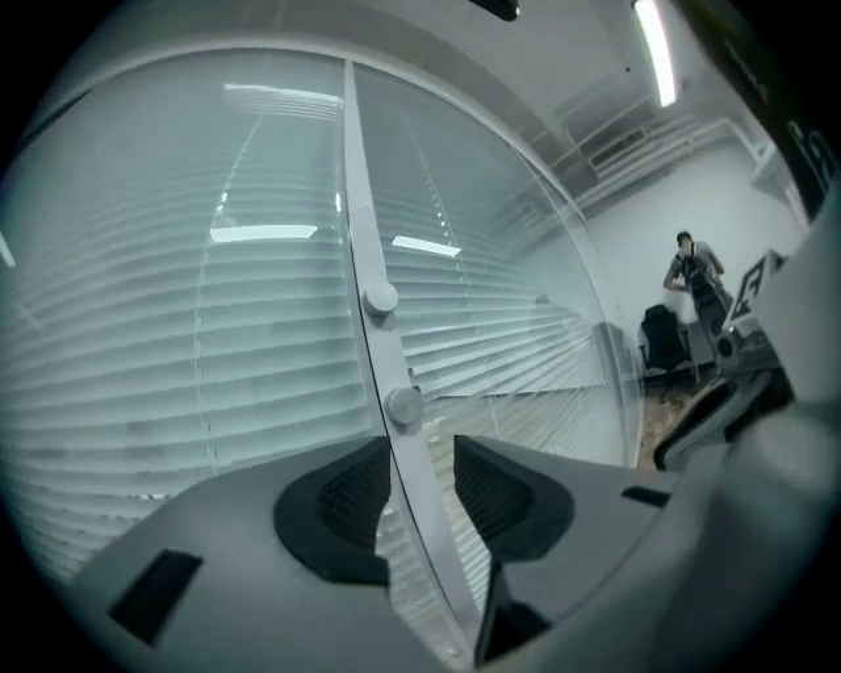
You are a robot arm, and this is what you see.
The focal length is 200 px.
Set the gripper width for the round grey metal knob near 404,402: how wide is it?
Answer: 3.0 centimeters
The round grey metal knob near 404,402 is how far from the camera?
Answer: 15.4 centimeters
